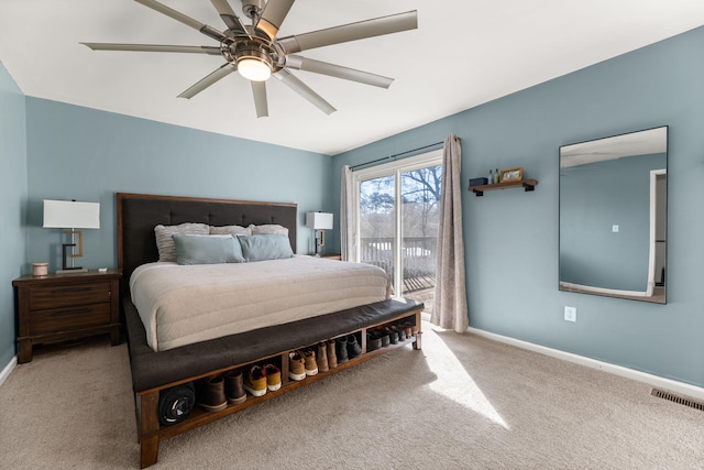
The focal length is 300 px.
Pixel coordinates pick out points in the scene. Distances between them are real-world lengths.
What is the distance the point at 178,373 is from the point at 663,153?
344 cm

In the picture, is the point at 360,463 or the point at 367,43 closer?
the point at 360,463

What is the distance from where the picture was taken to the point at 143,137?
3.54 meters

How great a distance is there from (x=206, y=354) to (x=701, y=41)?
3.76 meters

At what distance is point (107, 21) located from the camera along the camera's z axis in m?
1.90

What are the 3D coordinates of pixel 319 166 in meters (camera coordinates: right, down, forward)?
(-0.57, -1.19, 5.17)

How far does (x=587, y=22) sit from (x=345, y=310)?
2.66 metres

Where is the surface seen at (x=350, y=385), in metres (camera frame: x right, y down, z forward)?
(-0.01, 1.11, 2.17)

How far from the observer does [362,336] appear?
2.37m

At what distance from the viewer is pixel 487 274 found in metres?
3.16

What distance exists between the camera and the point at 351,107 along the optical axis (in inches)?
128

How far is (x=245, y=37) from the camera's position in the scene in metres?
1.59

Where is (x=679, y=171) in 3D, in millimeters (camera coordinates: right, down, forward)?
(2302, -449, 2078)

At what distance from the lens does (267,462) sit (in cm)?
147

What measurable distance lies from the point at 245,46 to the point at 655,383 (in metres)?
3.53

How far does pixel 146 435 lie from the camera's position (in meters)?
1.42

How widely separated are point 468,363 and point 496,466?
112 centimetres

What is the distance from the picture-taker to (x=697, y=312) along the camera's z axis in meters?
2.00

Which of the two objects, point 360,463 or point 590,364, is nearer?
point 360,463

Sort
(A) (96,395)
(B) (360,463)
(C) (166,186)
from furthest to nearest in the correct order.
1. (C) (166,186)
2. (A) (96,395)
3. (B) (360,463)

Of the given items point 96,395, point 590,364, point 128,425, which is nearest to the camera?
point 128,425

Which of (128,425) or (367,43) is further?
(367,43)

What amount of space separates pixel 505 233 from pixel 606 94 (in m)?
1.38
